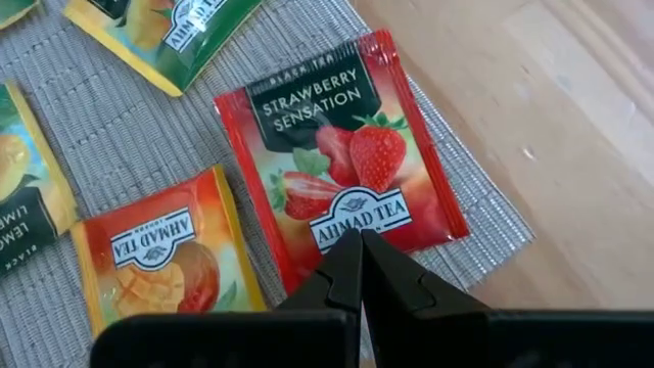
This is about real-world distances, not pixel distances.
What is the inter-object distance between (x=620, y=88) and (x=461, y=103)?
0.05 meters

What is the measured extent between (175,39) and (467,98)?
116 mm

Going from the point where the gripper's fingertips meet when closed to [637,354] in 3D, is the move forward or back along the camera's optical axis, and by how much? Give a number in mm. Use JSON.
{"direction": "back", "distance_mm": 74}

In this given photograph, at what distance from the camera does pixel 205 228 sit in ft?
0.37

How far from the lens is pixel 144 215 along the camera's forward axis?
4.58 inches

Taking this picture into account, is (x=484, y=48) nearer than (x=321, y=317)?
No

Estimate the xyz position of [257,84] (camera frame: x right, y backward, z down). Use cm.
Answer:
(-2.6, -11.5, -3.5)

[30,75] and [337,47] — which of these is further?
[30,75]

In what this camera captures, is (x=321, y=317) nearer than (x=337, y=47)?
Yes

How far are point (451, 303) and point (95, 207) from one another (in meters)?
0.13

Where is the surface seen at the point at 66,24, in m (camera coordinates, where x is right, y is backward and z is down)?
(-0.117, -0.145, -0.072)

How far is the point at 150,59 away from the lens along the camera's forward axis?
13.2cm

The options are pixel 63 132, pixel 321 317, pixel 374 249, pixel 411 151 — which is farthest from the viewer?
pixel 63 132

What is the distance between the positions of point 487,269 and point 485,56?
0.07 meters

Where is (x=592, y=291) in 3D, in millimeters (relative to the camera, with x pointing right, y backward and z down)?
(79, -99, 32)

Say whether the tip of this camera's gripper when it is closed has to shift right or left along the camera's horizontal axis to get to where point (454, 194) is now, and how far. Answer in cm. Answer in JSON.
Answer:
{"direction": "right", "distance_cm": 2.9}

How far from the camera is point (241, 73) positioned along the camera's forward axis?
0.13 metres

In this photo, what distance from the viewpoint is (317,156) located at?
10.9 cm

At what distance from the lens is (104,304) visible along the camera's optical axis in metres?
0.11

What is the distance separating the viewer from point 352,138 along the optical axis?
10.9cm

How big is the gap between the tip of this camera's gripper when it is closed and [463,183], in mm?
39

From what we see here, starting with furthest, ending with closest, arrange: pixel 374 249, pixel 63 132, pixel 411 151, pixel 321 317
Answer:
pixel 63 132
pixel 411 151
pixel 374 249
pixel 321 317

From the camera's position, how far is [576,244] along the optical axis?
10.2cm

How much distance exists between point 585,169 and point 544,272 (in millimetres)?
36

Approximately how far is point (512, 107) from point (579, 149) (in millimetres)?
25

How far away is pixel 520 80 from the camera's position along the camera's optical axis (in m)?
0.12

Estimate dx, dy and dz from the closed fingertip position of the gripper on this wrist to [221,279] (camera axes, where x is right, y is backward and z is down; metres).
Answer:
(-0.047, 0.000, 0.013)
